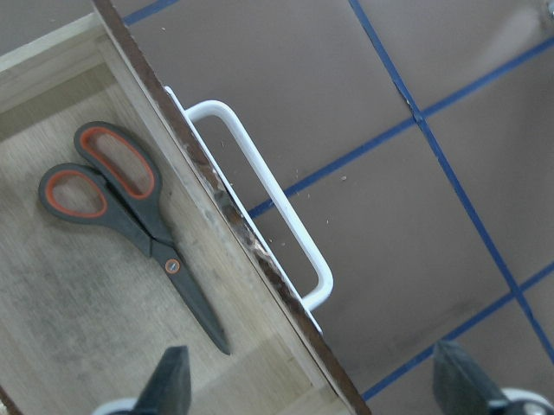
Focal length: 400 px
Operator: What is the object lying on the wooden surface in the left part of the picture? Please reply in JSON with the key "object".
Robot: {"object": "scissors"}
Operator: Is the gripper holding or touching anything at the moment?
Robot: No, nothing
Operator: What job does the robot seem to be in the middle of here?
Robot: It seems to be opening or closing a drawer, or reaching for the scissors inside it.
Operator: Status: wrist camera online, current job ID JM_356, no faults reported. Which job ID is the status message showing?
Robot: JM_356
Operator: distance from camera to the scissors at (130, 217)? Round it. Reply in plain English.
Robot: From where the picture was taken, the scissors at (130, 217) are about 11 inches away.
